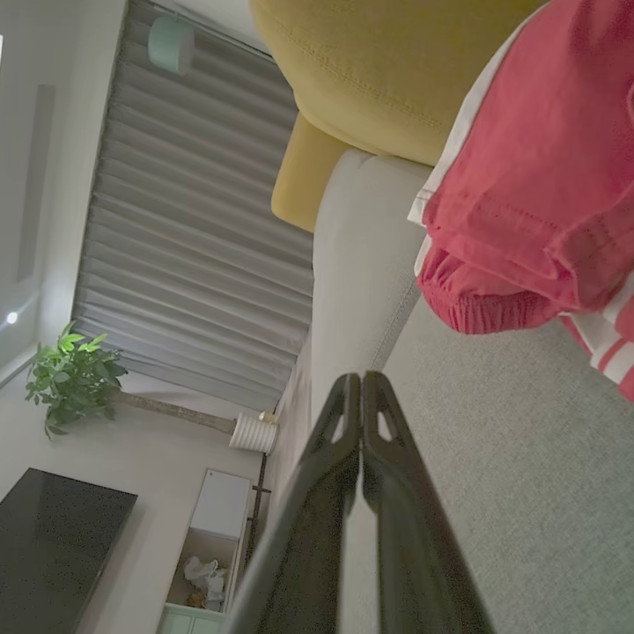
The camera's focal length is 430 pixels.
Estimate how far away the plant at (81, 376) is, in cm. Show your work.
Actual size ≈ 71.7 cm
Edge pixels: (35, 404), (119, 354)
Apparent size = √((119 - 35)² + (404 - 354)²) = 98 px
Distance = focal length × actual size / apparent size = 430 × 71.7 / 98 = 314.6 cm
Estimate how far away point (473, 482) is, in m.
0.244
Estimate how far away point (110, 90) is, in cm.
322.8
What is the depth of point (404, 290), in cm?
63.6
